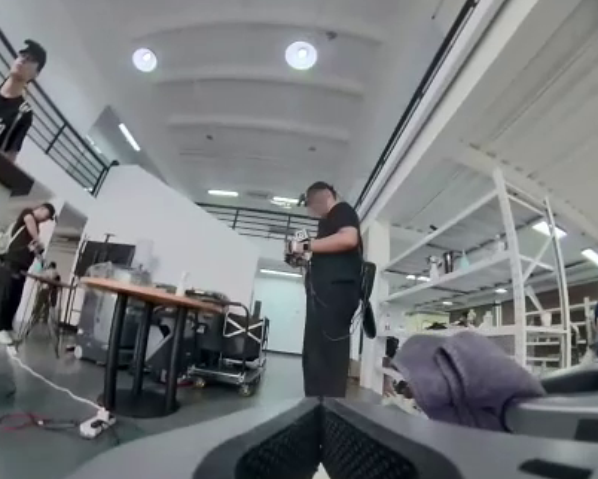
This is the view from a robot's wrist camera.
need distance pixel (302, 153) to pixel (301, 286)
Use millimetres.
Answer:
3815 millimetres
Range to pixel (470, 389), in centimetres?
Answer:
9.4 centimetres
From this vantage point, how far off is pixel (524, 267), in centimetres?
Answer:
97.4 centimetres
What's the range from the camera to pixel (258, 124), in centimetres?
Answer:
586.7 centimetres
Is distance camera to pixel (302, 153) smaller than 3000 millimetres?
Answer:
no
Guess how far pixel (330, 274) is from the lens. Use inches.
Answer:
49.5 inches
